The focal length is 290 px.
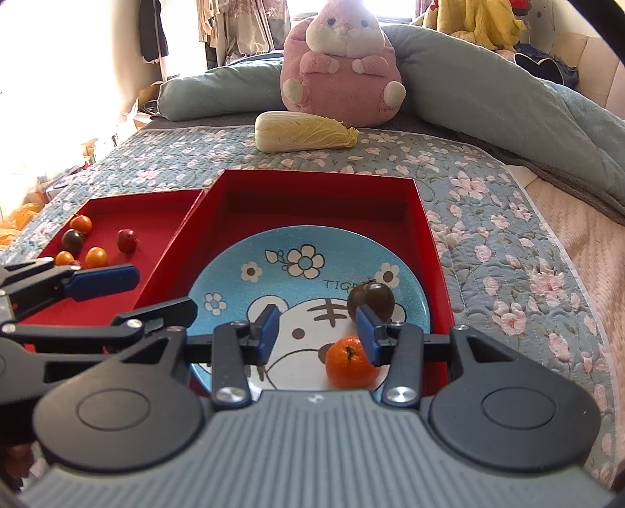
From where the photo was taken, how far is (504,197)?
0.41 m

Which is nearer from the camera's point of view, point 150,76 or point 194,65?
point 150,76

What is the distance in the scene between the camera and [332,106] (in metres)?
0.61

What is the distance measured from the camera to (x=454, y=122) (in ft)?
2.06

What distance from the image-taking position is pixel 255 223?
357mm

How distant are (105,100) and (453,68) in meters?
2.03

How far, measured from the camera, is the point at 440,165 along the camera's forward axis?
0.48 metres

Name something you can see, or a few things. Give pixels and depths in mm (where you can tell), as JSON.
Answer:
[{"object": "blue tiger plate", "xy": [281, 274], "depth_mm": 291}, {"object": "dark brown tomato", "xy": [373, 299]}, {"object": "larger red tray", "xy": [313, 195], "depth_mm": 352}]

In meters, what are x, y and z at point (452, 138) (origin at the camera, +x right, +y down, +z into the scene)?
(0.336, -0.254, 0.638)

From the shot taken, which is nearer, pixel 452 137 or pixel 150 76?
pixel 452 137

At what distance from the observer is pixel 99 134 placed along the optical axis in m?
1.27

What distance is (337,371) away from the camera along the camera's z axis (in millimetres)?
191

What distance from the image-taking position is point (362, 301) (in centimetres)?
23.4

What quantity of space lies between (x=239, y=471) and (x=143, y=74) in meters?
2.59

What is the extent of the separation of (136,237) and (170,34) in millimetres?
2362

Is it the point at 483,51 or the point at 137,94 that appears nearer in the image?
the point at 483,51

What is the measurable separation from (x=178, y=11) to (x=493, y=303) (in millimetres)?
2729

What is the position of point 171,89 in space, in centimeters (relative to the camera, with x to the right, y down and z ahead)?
(-46.1, -47.6, 74.1)
